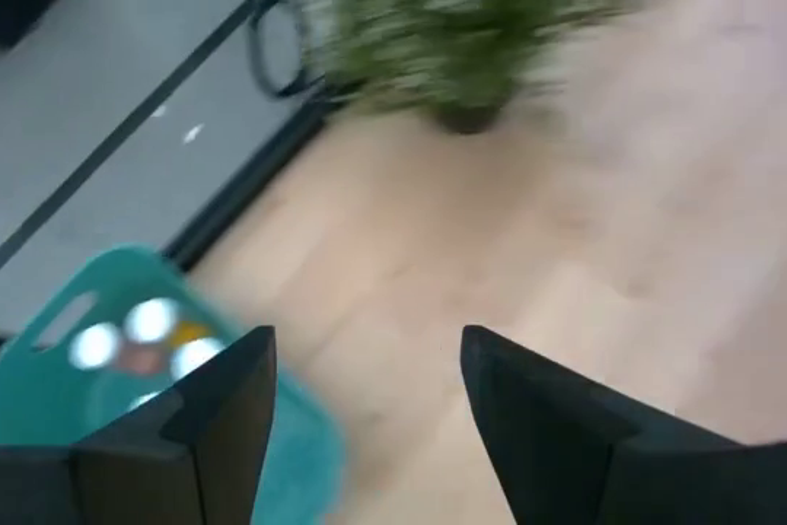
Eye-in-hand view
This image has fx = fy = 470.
Operator: how much sideways and how much vertical for the gripper to target the teal bin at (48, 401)
Answer in mm. Return JSON. Positive means right and down.
Robot: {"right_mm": -195, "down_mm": 133}
Operator: If the gripper moves 84 mm in the direction it points, is it still short of the white cap at (96, 343), or not? Return JSON.
Robot: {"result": true}
Operator: teleop check: sideways distance from claw to the white cap at (96, 343) (mm)? Return JSON. Count right as positive.
Robot: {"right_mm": -151}
